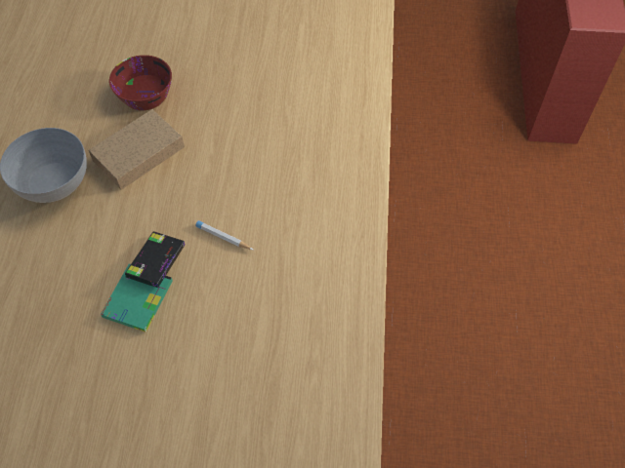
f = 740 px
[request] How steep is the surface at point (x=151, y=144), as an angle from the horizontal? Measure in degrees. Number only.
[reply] 0
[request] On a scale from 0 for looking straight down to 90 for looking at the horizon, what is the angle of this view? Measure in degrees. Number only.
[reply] 32
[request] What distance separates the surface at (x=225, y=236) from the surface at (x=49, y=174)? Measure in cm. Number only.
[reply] 31.9
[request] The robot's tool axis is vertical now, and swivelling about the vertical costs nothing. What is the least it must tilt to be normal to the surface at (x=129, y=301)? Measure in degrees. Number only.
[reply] 0
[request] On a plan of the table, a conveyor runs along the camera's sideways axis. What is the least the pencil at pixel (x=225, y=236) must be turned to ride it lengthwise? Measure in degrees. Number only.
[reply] 28
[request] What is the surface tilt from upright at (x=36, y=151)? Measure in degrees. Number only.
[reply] 31
